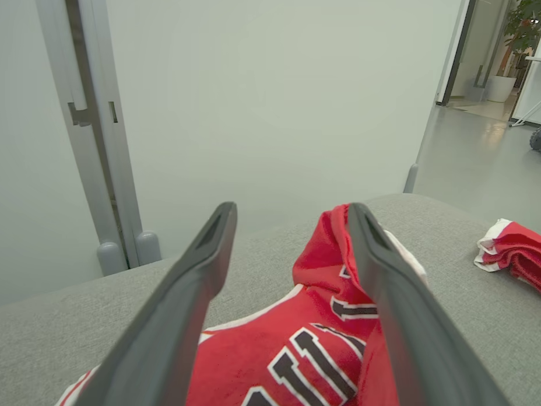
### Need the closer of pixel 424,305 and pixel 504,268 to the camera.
pixel 424,305

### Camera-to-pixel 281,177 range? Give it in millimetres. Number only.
721

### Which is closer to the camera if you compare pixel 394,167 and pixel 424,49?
pixel 424,49

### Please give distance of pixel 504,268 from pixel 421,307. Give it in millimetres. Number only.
358

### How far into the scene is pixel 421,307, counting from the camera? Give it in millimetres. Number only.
65

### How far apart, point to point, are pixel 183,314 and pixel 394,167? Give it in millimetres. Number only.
1014

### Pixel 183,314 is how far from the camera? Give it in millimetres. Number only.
67

